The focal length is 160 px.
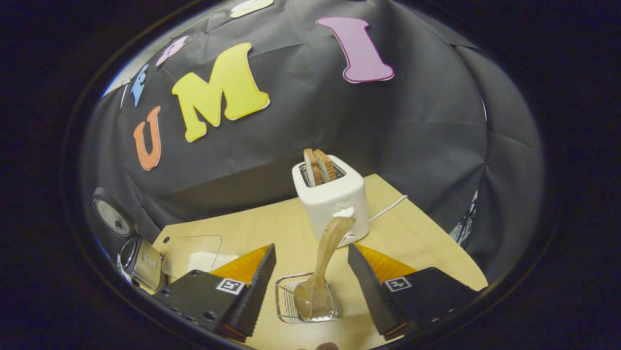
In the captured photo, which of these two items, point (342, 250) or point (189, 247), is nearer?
point (342, 250)

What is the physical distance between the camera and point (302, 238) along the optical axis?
1.234 feet

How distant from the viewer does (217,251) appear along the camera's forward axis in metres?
0.393

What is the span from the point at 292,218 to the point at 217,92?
0.504 meters

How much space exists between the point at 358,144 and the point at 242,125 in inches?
13.78

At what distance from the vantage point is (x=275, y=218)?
19.03 inches

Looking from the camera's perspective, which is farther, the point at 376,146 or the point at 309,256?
the point at 376,146

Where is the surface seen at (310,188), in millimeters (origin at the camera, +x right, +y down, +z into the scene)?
(6, -3, 280)

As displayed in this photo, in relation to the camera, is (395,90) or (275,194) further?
(275,194)

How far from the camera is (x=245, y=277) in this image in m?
0.084

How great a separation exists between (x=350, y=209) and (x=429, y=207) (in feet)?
1.437

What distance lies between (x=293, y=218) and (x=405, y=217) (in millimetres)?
309

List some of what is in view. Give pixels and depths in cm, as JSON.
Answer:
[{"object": "chopstick holder", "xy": [283, 303], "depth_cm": 21.6}]

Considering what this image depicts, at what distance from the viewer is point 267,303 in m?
0.222

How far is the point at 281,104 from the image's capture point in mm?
367

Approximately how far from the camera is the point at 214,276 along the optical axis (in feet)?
0.231

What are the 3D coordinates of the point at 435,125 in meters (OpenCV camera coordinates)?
(0.409, -0.232, 0.345)

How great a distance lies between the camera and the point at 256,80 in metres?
0.328
